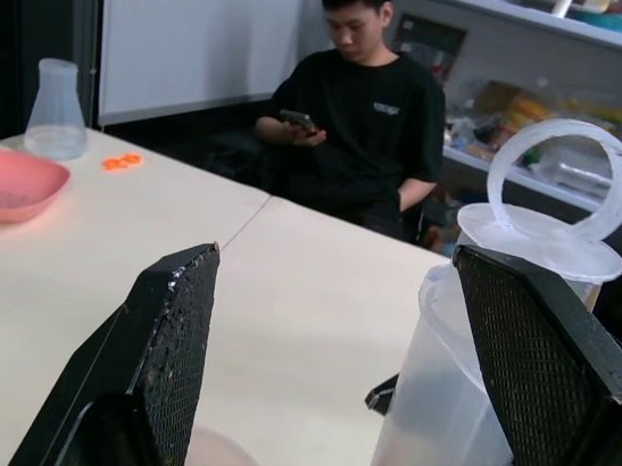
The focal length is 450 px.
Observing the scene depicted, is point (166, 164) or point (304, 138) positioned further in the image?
point (304, 138)

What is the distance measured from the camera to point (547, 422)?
70mm

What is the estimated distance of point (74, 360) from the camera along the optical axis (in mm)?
62

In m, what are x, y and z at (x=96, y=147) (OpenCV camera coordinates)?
(-0.346, -0.139, 0.707)

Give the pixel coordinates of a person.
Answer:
(358,97)

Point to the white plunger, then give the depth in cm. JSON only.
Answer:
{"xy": [555, 183], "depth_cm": 142.9}

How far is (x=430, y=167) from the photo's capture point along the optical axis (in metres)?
1.192

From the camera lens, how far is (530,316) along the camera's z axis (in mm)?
76

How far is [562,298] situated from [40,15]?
1.133 meters

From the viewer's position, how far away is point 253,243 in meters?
0.600

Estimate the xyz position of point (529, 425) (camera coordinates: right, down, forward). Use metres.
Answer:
(0.035, 0.031, 0.074)

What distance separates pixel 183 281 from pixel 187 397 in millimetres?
20

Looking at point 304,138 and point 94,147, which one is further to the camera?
point 304,138

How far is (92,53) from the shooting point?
93.4cm

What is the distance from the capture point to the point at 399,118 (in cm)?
117.6

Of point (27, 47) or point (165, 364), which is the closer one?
point (165, 364)

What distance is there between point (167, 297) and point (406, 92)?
1.187 meters

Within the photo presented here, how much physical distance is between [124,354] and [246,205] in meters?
0.636

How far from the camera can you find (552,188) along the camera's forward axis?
1.412 meters
